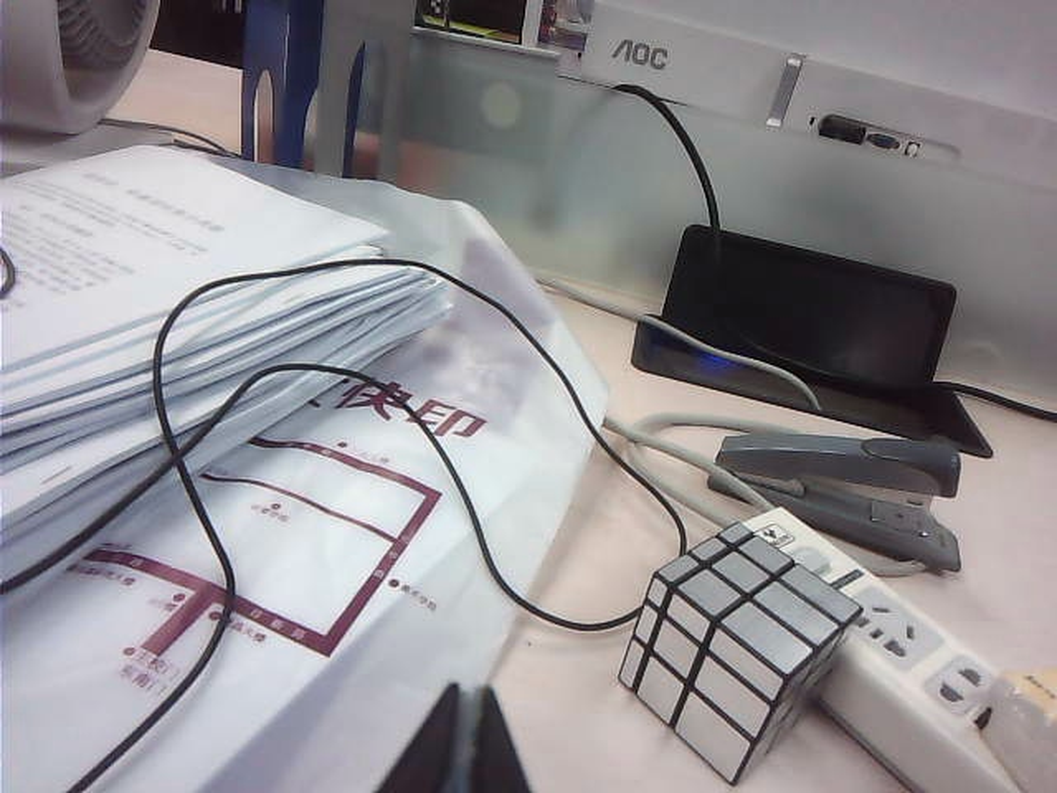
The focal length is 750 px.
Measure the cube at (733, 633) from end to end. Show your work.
Actual span ≈ 7.8 cm
Edges: (671, 726), (786, 555)
Span in the image = √((786 - 671)² + (726 - 555)²) = 206 px
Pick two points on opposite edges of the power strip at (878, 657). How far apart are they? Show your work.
Actual span ≈ 5.7 cm
Edges: (829, 711), (920, 613)
Span in the image = √((920 - 829)² + (711 - 613)²) = 134 px
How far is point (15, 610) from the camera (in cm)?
23.9
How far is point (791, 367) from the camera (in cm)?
60.3
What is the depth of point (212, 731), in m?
0.225
